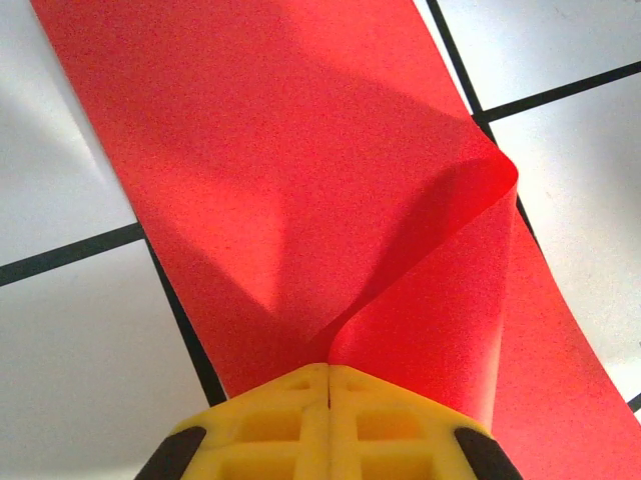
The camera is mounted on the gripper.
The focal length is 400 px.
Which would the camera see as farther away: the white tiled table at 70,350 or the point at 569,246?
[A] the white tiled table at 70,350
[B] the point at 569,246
[B]
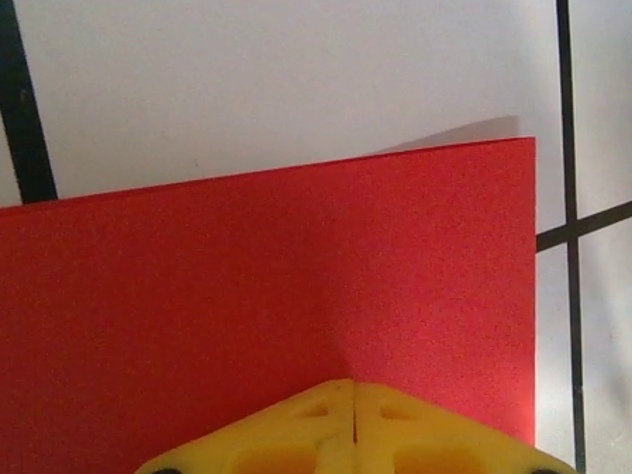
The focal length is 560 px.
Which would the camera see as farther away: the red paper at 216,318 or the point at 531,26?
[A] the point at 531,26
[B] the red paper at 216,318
[A]
